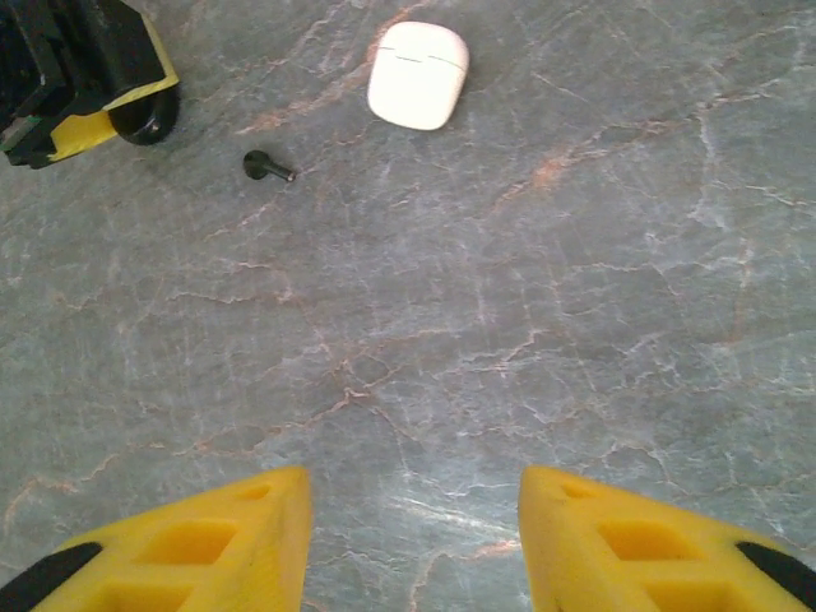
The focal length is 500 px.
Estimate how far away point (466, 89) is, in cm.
23.6
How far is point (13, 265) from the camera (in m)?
0.41
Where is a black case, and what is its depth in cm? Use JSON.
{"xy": [147, 117], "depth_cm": 30.7}
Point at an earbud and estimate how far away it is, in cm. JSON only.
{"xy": [264, 166], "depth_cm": 28.0}
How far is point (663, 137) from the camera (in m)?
0.20
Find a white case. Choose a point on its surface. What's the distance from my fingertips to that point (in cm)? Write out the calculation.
Where the fingertips would meet: pixel (415, 489), depth ≈ 9.3 cm
White case: pixel (418, 74), depth ≈ 22.4 cm
Ahead = object depth - fingertip depth = 22.4 - 9.3 = 13.1 cm
Right of the fingertips ≈ 0.2 cm
Down from the fingertips ≈ -13.8 cm
Distance = √(ahead² + right² + down²) = √(13.1² + 0.2² + (-13.8)²) = 19.0 cm
